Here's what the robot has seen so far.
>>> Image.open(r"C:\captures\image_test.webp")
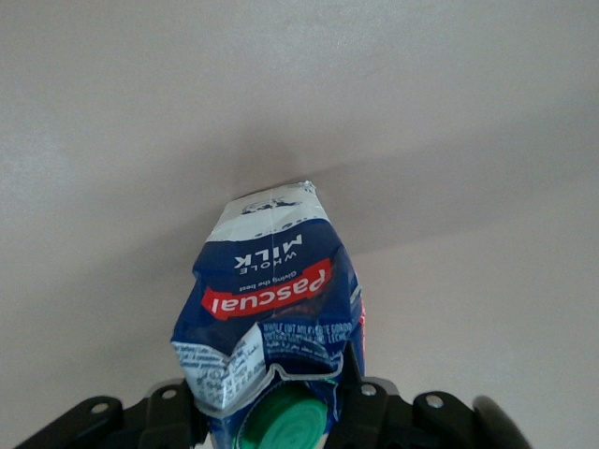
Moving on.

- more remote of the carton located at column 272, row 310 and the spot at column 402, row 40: The spot at column 402, row 40
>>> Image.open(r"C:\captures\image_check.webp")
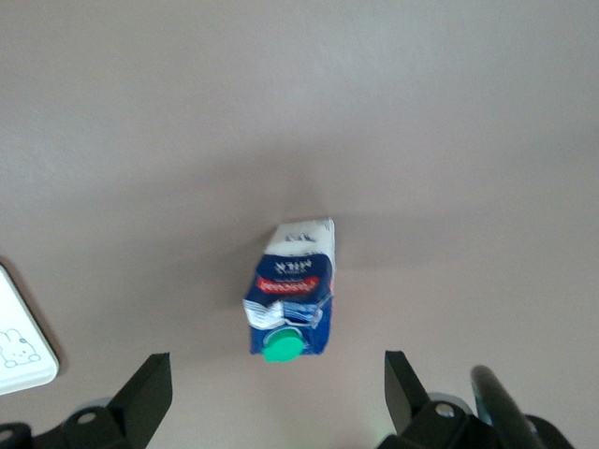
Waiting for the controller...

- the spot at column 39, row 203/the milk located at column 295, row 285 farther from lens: The spot at column 39, row 203
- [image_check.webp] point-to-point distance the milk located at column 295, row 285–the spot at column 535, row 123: 14.3 inches
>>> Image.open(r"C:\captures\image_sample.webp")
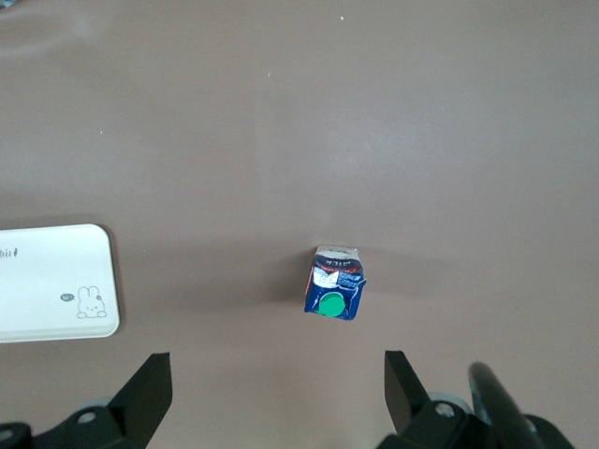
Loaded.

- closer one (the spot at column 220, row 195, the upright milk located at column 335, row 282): The upright milk located at column 335, row 282
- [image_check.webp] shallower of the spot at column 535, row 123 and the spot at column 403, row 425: The spot at column 403, row 425
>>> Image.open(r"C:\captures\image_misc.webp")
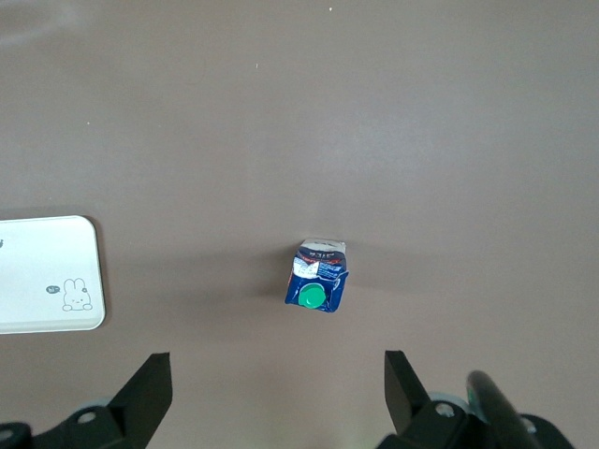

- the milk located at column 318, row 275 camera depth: 18.1 inches
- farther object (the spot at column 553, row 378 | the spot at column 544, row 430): The spot at column 553, row 378
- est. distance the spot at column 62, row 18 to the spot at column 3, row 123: 8.7 inches
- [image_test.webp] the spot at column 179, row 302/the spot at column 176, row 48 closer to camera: The spot at column 176, row 48
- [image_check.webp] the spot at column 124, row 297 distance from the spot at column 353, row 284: 13.1 inches
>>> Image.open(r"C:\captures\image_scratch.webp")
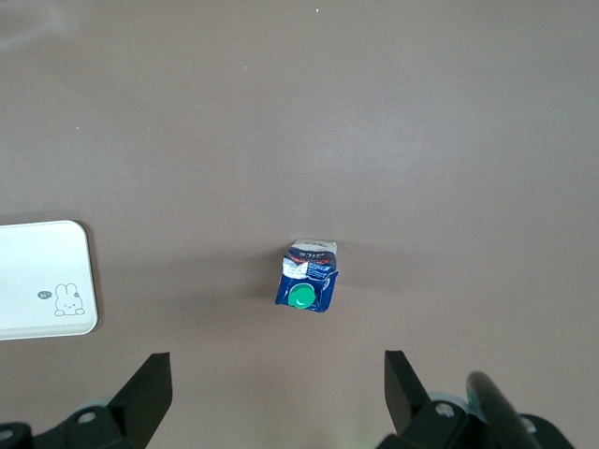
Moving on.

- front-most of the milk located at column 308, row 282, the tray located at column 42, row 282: The milk
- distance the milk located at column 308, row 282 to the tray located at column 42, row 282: 21.6 inches
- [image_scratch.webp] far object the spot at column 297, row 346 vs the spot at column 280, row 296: The spot at column 297, row 346
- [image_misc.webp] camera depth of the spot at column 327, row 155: 25.2 inches
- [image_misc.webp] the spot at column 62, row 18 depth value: 25.2 inches
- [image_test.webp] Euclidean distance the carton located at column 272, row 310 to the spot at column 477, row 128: 9.2 inches
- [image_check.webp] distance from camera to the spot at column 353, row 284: 20.3 inches
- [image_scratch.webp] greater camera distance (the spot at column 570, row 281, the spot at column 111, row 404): The spot at column 570, row 281
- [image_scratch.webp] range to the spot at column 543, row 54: 23.8 inches
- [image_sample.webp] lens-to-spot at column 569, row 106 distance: 24.1 inches
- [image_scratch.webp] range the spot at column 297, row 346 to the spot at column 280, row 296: 9.9 inches
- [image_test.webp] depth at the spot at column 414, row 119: 10.8 inches
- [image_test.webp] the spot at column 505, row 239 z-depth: 12.4 inches
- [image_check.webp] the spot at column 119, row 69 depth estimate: 16.8 inches
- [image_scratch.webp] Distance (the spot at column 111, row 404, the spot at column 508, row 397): 29.9 inches
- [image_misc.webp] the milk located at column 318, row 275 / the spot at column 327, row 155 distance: 10.2 inches
